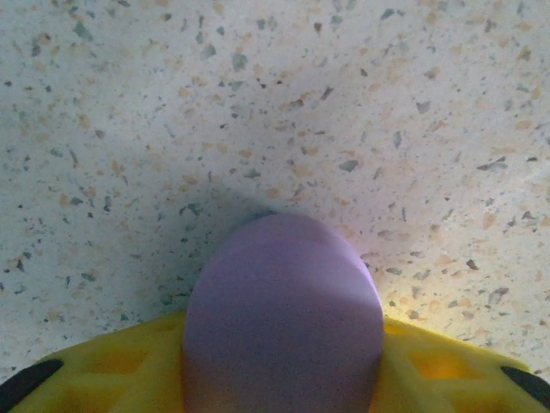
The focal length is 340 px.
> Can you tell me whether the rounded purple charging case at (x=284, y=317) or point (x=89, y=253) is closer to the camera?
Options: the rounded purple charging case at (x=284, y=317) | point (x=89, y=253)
the rounded purple charging case at (x=284, y=317)
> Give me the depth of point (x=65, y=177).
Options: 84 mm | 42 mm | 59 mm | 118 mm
84 mm
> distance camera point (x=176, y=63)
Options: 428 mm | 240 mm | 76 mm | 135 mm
76 mm
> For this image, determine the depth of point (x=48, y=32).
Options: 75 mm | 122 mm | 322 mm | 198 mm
75 mm
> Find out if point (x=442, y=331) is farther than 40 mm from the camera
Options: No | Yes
Yes
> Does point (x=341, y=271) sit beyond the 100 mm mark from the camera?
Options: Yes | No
No
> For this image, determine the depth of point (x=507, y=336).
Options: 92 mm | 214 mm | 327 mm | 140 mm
92 mm
